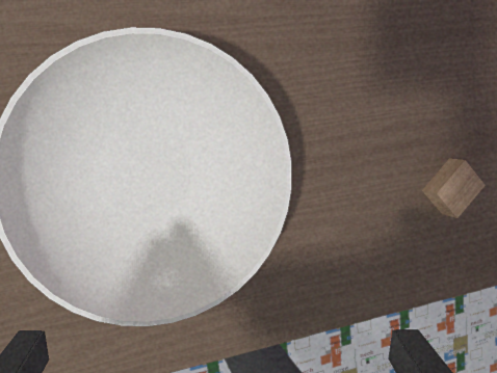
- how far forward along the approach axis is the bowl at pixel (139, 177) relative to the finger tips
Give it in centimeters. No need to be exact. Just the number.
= 18
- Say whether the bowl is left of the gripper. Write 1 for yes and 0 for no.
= 1
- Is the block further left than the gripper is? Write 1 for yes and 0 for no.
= 0
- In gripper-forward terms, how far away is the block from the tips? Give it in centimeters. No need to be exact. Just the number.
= 23
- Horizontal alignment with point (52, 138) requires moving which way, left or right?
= left
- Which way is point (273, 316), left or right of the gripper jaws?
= right
